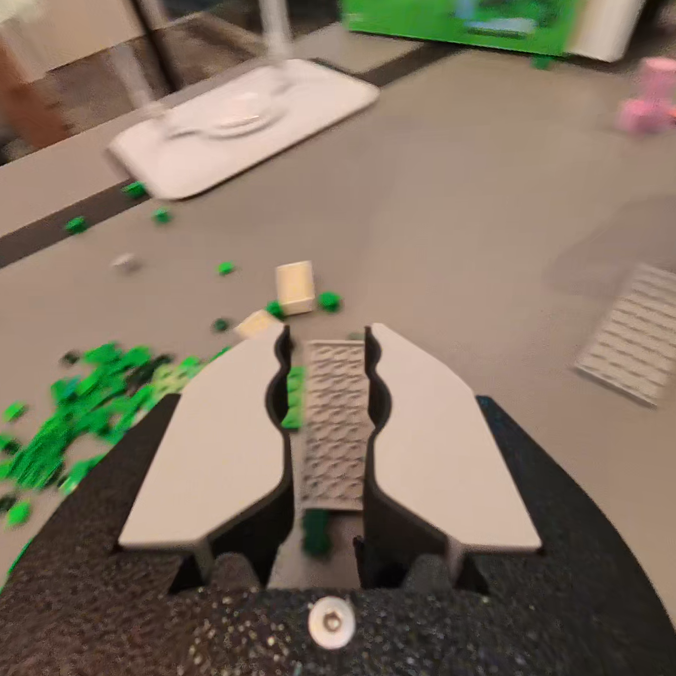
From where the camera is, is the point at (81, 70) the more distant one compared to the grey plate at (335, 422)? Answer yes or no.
yes
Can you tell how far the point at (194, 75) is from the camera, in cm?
237.9 cm
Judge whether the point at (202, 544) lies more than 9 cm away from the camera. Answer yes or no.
no
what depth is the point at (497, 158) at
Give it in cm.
29.2 cm
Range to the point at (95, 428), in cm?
18.6 cm
